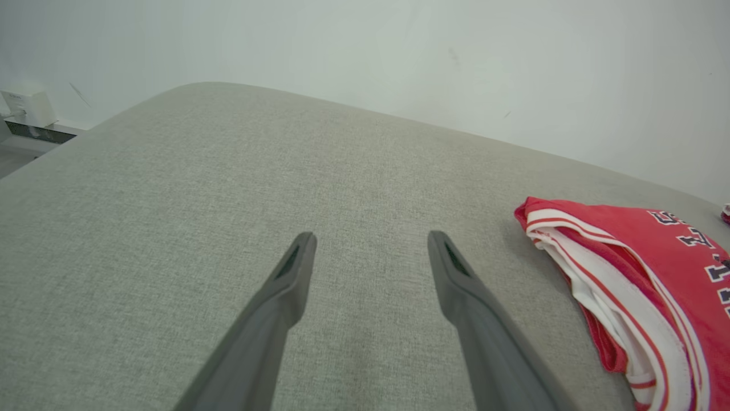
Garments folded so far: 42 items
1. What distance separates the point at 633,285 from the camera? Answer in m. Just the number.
0.173
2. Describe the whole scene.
Two dark gripper fingers reach over a grey, fabric-like surface with a plain white wall behind it. On the right lies a folded red garment with white trim and dark, white-edged lettering. A bit of something red also shows at the far right edge, and a white box-like object is at the far left.
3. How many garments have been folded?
So far, 42 items have been folded.
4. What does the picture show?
It shows a gripper's two fingers above a grey surface with a folded red and white garment on the right.
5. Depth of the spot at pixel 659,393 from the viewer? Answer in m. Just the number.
0.141
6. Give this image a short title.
Red garment beside an open gripper
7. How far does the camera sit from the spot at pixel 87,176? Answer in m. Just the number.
0.219
